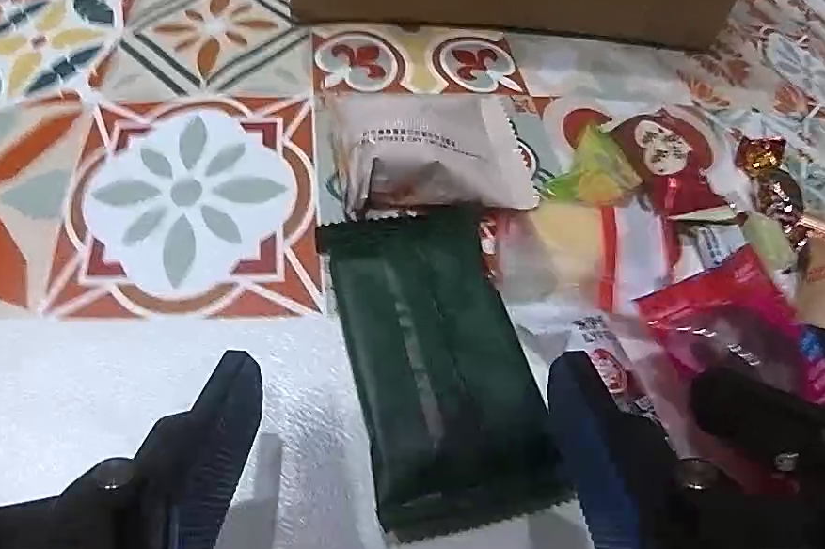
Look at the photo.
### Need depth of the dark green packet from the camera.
136 mm or so.

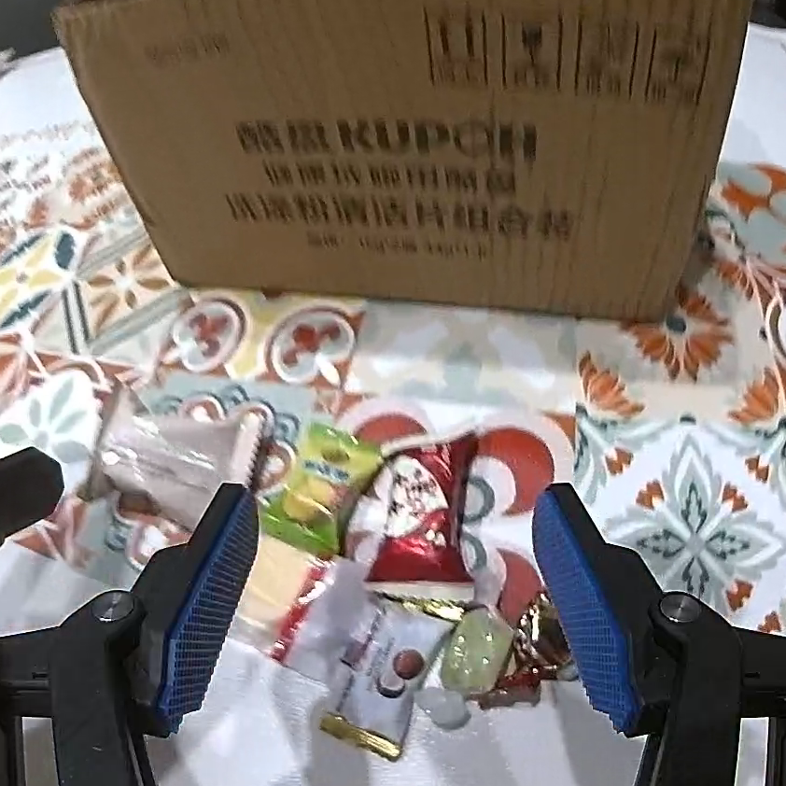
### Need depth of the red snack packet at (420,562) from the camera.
165 mm or so.

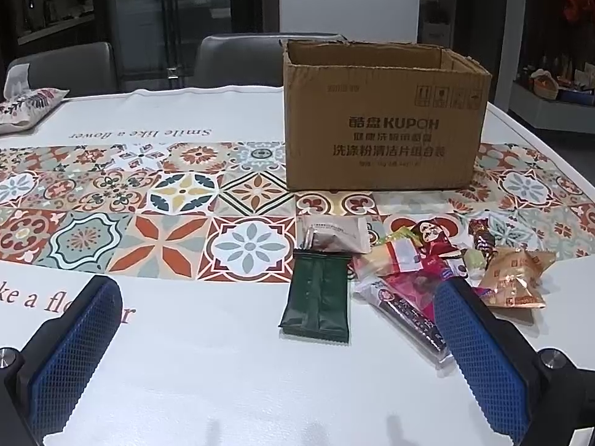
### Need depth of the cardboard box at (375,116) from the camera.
387 mm or so.

